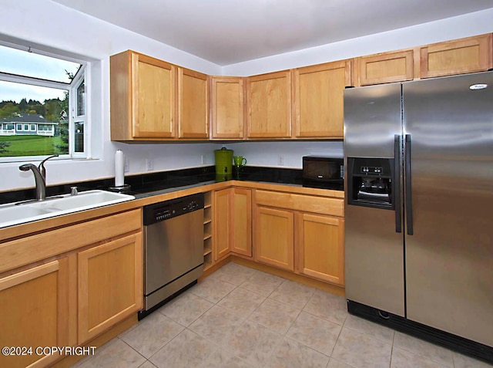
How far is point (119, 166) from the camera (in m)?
2.40
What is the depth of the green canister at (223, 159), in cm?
351.0
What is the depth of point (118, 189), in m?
2.34
